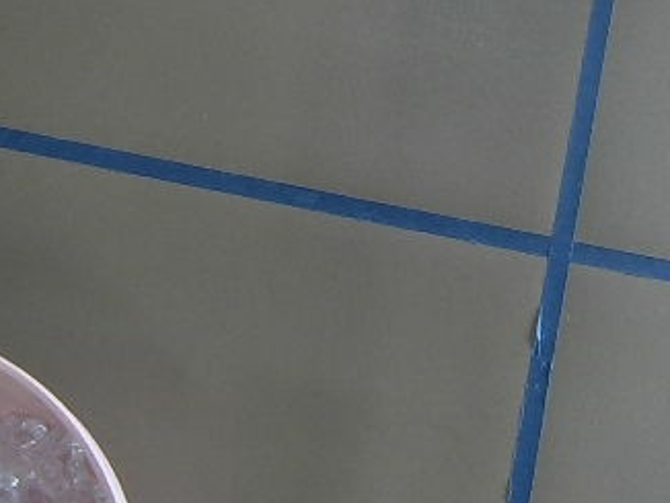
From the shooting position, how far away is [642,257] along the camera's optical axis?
0.434 meters

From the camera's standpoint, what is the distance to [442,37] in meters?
0.458

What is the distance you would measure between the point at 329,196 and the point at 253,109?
2.22 inches

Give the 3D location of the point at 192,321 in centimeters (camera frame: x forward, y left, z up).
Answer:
(44.1, 6.4, -3.1)

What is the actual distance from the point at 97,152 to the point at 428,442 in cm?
20.4

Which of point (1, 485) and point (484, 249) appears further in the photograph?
point (484, 249)

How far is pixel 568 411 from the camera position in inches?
16.70

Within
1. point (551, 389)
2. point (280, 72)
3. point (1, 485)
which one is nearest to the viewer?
point (1, 485)

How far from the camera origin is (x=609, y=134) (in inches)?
17.53

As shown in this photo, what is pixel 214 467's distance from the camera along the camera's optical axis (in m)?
0.429

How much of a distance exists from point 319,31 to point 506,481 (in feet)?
0.750

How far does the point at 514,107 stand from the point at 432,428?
6.13 inches

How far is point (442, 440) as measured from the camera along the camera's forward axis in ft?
1.395

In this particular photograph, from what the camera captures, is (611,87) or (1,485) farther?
(611,87)

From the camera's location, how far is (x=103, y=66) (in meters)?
0.465

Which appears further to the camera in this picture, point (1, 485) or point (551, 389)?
point (551, 389)

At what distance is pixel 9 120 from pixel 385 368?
0.214 metres

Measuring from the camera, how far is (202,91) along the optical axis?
1.508 ft

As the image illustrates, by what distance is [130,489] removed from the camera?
1.406 feet

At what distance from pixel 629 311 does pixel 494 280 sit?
0.209 feet

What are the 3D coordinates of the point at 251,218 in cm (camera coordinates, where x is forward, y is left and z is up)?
(44.7, 3.9, 1.6)

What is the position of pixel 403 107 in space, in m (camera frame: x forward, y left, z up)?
(0.453, -0.033, 0.069)

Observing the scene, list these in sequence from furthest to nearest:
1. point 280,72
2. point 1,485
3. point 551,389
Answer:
point 280,72 > point 551,389 > point 1,485
